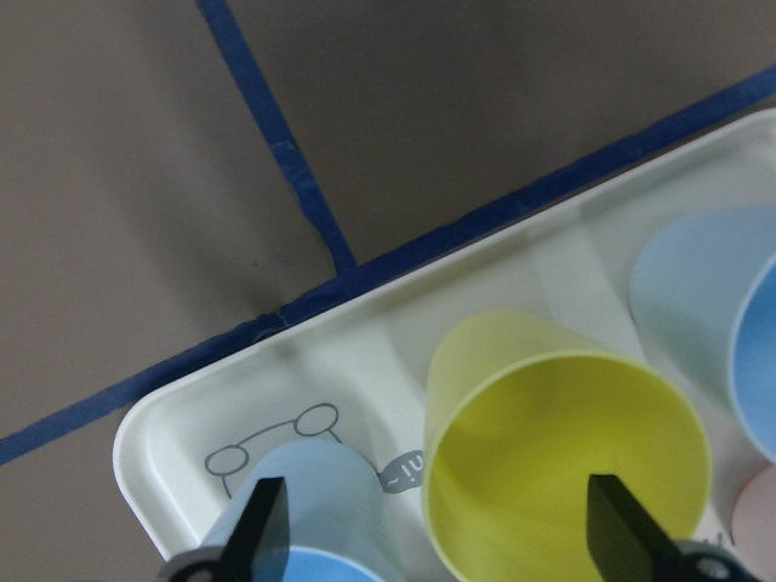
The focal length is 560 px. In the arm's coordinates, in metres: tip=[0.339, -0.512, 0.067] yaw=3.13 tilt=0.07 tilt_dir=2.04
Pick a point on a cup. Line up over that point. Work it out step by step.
Cup: at (535, 409)
Where the gripper would land: (435, 494)
Error right in the picture ≈ 0.045 m
Error up in the picture ≈ 0.001 m
Picture right, in the arm's axes = (cos(yaw), sin(yaw)) = (cos(3.13), sin(3.13)) = (-1.000, 0.012)
Picture up, in the arm's axes = (-sin(yaw), cos(yaw)) = (-0.012, -1.000)
Move = error right × picture right + error up × picture up = 0.045 × (-1.000, 0.012) + 0.001 × (-0.012, -1.000) = (-0.045, 0.000) m
New position = tip + move = (0.339, -0.512) + (-0.045, 0.000) = (0.294, -0.512) m
Length of the move = √((-0.045)² + 0.000²) = 0.045 m
Lined up before moving (within 0.02 m)? 0.045 ≥ 0.02, so no
